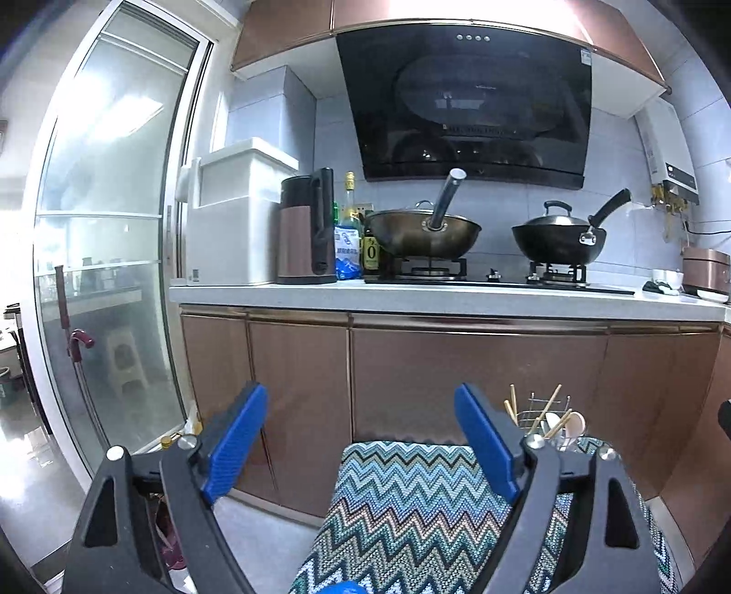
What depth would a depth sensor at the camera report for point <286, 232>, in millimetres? 625
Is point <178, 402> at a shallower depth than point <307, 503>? no
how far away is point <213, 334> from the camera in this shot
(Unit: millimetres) 673
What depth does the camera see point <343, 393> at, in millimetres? 598
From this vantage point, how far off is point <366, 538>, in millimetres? 317
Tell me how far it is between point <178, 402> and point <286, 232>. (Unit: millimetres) 836
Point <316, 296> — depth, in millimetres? 568
